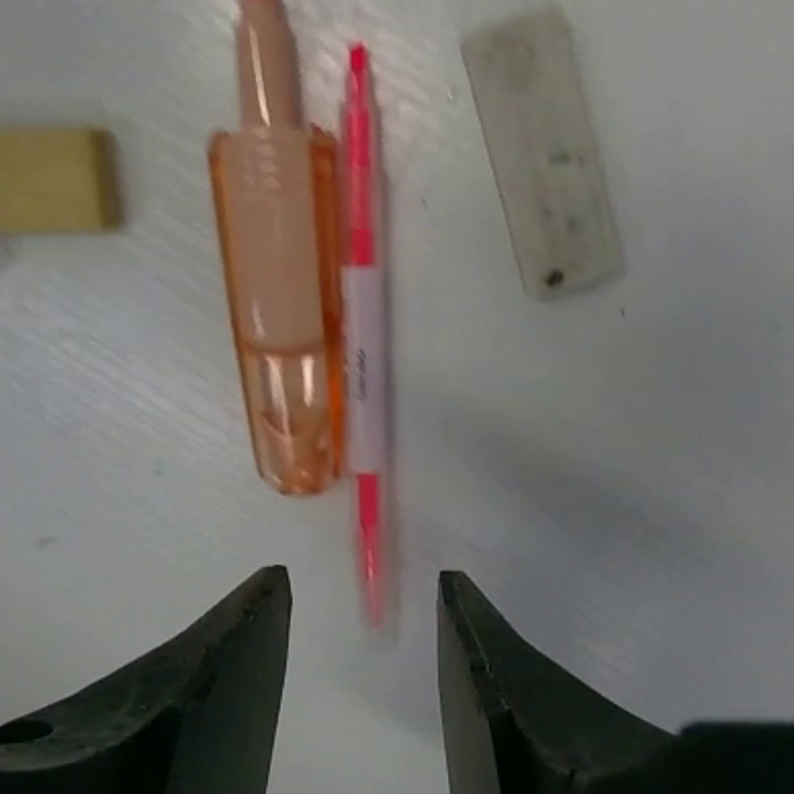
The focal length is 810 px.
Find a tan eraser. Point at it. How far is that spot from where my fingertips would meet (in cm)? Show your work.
Where the fingertips would meet: at (358, 588), depth ≈ 14.9 cm
Tan eraser: at (29, 183), depth ≈ 17.5 cm
Ahead = object depth - fingertip depth = 17.5 - 14.9 = 2.6 cm
Right of the fingertips ≈ -7.3 cm
Down from the fingertips ≈ -8.5 cm
Distance = sqrt(ahead^2 + right^2 + down^2) = sqrt(2.6^2 + (-7.3)^2 + (-8.5)^2) = 11.5 cm
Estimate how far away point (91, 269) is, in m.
0.192
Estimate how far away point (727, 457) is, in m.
0.191
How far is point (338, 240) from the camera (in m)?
0.179
